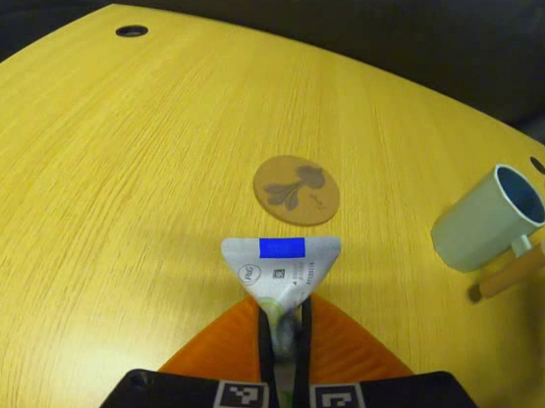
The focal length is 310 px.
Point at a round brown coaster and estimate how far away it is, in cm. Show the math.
Position in the image: (294, 184)
Edge pixels: (254, 176), (338, 204)
Apparent size = sqrt((338 - 254)^2 + (204 - 176)^2) = 89 px
Real size ≈ 7.6 cm
Distance from the camera = focal length * real size / apparent size = 310 * 7.6 / 89 = 26.5 cm
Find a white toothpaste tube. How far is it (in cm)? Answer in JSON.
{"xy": [280, 266], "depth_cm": 12.4}
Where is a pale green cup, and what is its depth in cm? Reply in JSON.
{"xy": [494, 217], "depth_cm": 21.1}
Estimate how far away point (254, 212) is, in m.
0.239
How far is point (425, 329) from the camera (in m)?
0.204
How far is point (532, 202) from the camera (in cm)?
22.1
